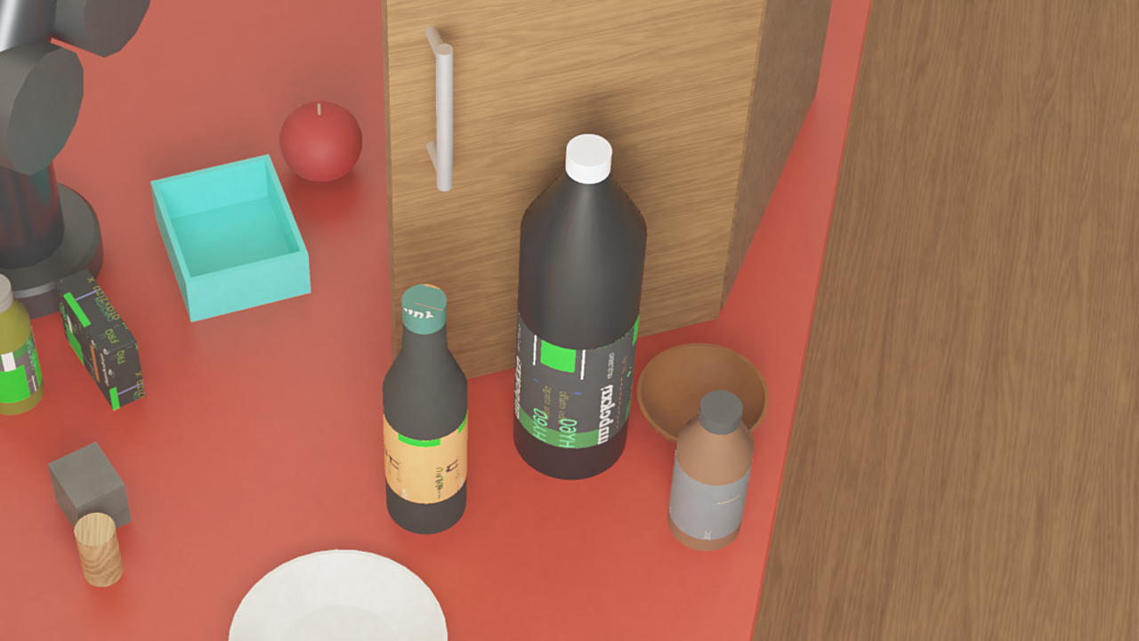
[request] If you stretched a string from the cylinder near (99, 549) straight to point (458, 114), how long would it be? Give it in cm. Format: JSON
[reply] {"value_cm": 40}
[request] At what distance from the camera does the bottle near (425, 420) appear? Give it in cm. Format: JSON
[reply] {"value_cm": 157}
[request] Checking: how far is the bowl near (694, 377) from point (780, 126)? Give it in cm. Format: JSON
[reply] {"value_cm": 22}
[request] Tell me the distance from the viewpoint to the cylinder near (99, 549). Give it in cm. Format: JSON
[reply] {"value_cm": 160}
[request] Point (1096, 124) or point (424, 567), which one's closer? Format: JSON
[reply] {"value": "point (424, 567)"}
